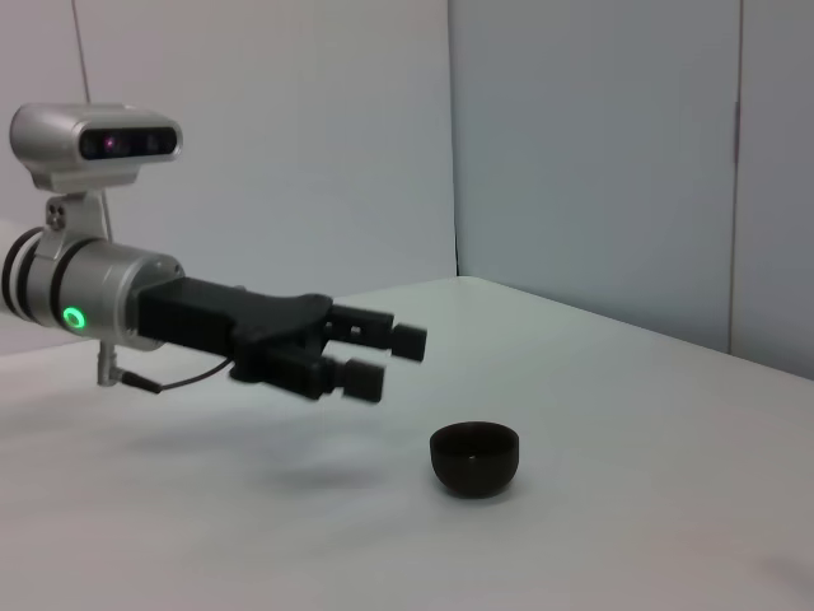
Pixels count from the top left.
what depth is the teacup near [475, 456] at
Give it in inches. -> 17.9 in
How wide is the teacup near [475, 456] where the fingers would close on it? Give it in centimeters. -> 4.8 cm
